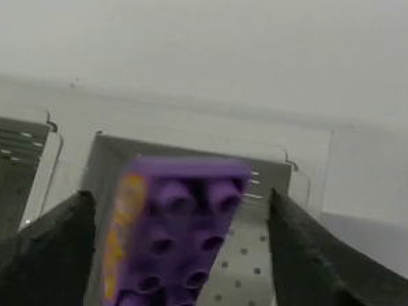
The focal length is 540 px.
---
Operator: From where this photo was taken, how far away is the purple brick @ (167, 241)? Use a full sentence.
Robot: The purple brick @ (167, 241) has a depth from the camera of 6.1 in.
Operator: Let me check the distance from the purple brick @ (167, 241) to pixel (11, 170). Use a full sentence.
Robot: The straight-line distance between the purple brick @ (167, 241) and pixel (11, 170) is 7.2 in.
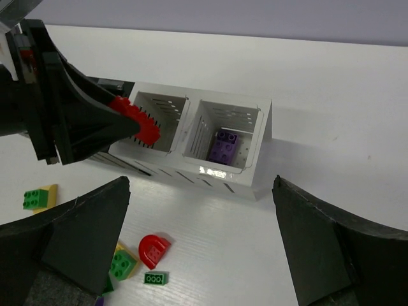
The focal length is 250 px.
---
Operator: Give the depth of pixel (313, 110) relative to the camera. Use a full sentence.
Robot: The photo places pixel (313, 110) at a depth of 16.2 in.
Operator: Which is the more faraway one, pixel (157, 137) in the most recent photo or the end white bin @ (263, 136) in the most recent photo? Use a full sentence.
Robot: Looking at pixel (157, 137) in the most recent photo and the end white bin @ (263, 136) in the most recent photo, the one further back is pixel (157, 137) in the most recent photo.
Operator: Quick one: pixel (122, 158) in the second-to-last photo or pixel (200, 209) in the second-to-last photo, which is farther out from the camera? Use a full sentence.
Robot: Depth comparison of pixel (200, 209) in the second-to-last photo and pixel (122, 158) in the second-to-last photo: the farther is pixel (122, 158) in the second-to-last photo.
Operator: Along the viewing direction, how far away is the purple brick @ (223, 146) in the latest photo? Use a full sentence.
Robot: The purple brick @ (223, 146) in the latest photo is at a depth of 14.9 in.
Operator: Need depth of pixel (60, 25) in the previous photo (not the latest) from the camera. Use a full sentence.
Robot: The camera's distance to pixel (60, 25) in the previous photo (not the latest) comes out to 14.9 in.
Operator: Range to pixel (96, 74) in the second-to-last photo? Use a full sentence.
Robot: From the lens, pixel (96, 74) in the second-to-last photo is about 14.2 in away.
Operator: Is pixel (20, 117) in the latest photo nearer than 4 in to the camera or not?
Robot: no
